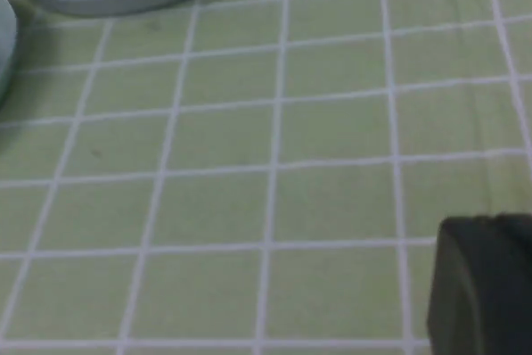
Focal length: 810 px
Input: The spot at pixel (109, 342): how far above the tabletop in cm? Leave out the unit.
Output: 0.0
